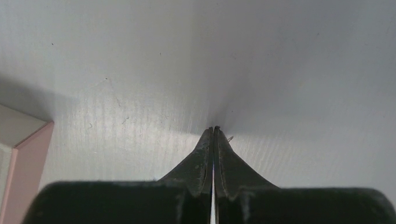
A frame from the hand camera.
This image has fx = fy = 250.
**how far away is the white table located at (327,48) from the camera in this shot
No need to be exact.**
approximately 0.13 m

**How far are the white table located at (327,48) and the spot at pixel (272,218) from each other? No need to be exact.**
approximately 0.13 m

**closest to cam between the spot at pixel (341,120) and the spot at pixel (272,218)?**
the spot at pixel (272,218)

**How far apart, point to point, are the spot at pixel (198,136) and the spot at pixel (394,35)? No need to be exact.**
approximately 0.12 m

